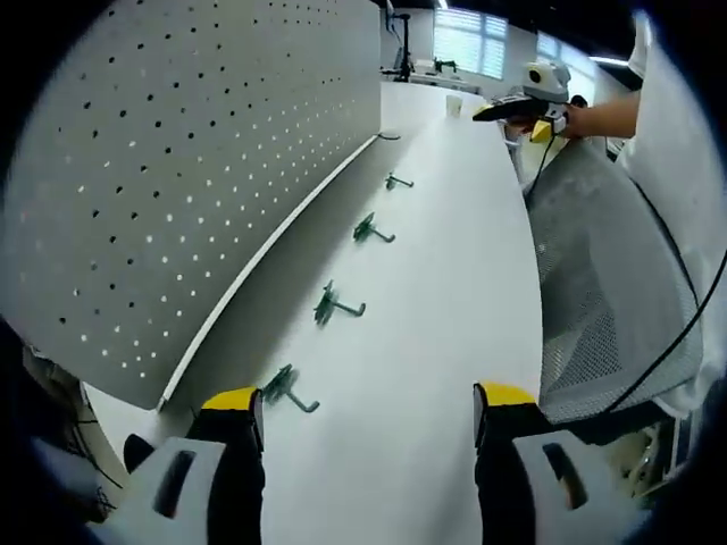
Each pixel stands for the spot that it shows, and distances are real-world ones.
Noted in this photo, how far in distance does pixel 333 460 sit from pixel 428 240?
0.879 feet

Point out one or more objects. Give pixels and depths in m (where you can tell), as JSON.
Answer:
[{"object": "white table", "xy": [443, 342], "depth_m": 0.216}, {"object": "grey perforated mounting plate", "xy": [170, 170]}]

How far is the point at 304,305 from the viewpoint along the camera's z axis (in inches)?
9.60

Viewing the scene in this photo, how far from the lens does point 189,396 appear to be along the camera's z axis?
6.91 inches

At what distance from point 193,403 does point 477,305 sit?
0.32m

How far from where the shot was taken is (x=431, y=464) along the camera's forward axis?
14.7cm

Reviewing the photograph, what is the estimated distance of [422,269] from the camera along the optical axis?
27.0cm

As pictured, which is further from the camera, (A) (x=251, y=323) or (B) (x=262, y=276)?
(B) (x=262, y=276)

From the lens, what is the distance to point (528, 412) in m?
0.07

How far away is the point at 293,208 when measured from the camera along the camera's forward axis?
0.33 meters

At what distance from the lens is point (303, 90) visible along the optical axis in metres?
0.24

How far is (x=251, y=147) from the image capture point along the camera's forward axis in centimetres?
20.9

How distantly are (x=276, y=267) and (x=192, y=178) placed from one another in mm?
148

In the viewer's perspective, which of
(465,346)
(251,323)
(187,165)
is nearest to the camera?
(187,165)

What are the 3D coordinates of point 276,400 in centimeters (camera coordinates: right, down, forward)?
(-8.0, 11.0, 18.3)

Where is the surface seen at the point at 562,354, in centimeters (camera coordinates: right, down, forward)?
(21.5, 8.5, 18.7)

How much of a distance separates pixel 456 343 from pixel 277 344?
17.3 cm

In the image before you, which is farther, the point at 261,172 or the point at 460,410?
the point at 261,172
